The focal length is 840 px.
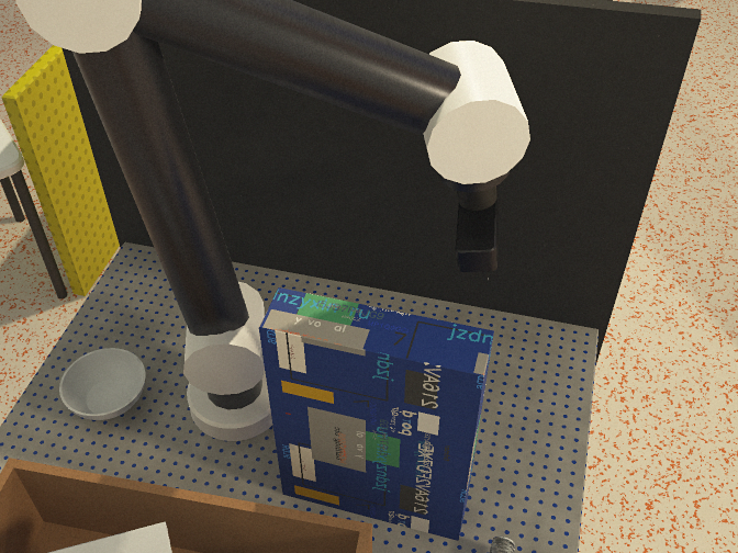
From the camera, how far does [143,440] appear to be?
41.15 inches

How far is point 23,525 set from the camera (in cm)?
91.6

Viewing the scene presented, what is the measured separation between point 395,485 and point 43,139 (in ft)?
4.57

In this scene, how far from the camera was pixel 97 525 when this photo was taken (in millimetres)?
940

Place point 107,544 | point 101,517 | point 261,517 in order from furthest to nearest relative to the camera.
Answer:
point 101,517 → point 261,517 → point 107,544

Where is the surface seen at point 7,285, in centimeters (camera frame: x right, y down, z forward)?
(-100.3, 2.6, 226.7)

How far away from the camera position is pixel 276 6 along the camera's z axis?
2.268 feet

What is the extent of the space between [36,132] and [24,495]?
3.920 ft

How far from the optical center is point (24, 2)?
24.54 inches

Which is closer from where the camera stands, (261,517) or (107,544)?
(107,544)

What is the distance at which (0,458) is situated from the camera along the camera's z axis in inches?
40.38

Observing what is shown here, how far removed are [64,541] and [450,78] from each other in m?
0.67

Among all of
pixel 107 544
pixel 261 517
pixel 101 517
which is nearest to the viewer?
pixel 107 544

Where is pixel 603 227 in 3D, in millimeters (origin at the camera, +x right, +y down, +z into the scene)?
(290, -61, 1052)

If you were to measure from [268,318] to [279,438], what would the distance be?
0.596 feet

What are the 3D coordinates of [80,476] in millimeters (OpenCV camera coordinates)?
(-306, 213, 872)

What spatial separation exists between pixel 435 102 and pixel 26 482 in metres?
0.60

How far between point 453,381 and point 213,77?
0.52m

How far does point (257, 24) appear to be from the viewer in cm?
68.2

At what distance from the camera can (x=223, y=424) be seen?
1022 mm

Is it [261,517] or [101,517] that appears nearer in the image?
[261,517]

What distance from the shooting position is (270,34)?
0.69m
